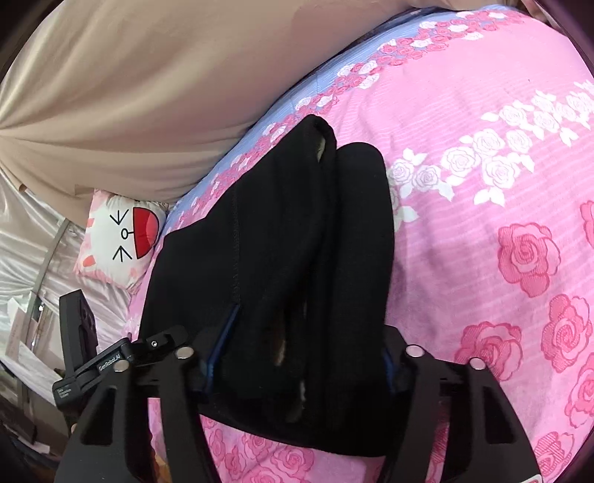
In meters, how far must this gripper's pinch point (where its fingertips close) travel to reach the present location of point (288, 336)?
0.017

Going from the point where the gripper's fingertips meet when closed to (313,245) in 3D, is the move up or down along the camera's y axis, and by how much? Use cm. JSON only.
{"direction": "up", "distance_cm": 3.9}

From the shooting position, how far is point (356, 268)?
11.1 cm

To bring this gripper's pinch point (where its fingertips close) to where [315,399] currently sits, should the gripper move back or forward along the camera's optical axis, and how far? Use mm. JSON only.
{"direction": "back", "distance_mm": 38}

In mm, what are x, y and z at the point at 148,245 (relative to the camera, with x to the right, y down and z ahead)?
(-567, -21, 750)

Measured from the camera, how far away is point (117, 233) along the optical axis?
2.165 feet

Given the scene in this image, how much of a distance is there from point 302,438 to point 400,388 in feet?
0.194

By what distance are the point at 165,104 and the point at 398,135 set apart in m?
0.410

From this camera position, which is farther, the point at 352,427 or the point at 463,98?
the point at 463,98

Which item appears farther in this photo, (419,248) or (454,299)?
(419,248)

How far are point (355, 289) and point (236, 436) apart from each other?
0.476 ft

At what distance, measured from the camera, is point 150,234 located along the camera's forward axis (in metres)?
0.748

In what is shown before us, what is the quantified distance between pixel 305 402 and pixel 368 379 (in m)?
0.034

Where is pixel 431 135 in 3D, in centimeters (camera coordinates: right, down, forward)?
(11.0, -9.4, 14.7)

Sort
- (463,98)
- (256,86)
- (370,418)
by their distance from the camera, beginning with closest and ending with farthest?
(370,418) < (463,98) < (256,86)

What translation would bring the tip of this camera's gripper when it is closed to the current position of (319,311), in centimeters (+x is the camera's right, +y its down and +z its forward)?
(1.0, -0.7, -1.9)

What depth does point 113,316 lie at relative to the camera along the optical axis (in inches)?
28.71

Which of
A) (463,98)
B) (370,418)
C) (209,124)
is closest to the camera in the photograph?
(370,418)

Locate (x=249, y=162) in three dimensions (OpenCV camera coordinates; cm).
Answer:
(-9.0, -16.8, 40.8)

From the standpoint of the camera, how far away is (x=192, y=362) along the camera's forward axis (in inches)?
2.90

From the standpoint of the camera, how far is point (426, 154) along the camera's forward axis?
0.142 meters

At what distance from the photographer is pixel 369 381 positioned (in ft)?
0.269

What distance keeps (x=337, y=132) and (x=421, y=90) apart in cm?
11.9

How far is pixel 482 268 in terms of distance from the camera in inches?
3.35

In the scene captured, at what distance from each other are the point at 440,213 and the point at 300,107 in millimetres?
352

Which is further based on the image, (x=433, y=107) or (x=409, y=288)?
(x=433, y=107)

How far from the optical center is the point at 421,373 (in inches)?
2.40
